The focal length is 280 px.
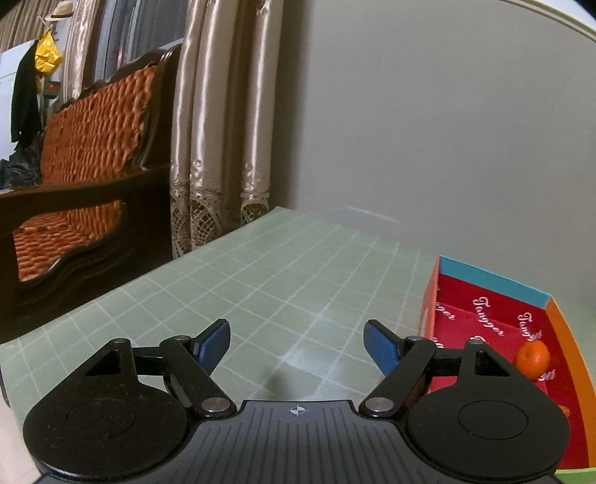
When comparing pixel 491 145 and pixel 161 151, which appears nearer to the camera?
pixel 491 145

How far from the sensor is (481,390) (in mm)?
58

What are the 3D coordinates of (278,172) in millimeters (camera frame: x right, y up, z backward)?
(-44, 187, -584)

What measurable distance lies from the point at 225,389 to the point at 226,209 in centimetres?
42.8

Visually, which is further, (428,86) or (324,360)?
(428,86)

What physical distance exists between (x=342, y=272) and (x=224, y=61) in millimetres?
426

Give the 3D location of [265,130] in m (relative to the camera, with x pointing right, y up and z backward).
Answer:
(-0.064, 0.244, -0.490)

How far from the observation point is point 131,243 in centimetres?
57.2

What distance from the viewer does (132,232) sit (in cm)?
57.4

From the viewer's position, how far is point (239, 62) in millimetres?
429

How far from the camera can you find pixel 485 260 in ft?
1.41

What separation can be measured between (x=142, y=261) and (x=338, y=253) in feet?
1.55

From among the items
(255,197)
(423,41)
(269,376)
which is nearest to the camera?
(269,376)

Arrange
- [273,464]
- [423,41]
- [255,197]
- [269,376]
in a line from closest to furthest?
[273,464] → [269,376] → [423,41] → [255,197]

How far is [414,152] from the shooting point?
436 millimetres

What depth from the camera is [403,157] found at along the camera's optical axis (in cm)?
44.9

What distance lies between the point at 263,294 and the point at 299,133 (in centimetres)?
38.7

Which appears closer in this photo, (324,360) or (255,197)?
(324,360)

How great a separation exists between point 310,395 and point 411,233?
1.311ft

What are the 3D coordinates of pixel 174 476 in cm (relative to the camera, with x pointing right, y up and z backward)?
(-2.3, -4.1, -3.5)

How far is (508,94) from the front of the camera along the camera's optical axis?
30.4 cm

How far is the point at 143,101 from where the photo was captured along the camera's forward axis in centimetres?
50.6

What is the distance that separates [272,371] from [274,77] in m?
0.50
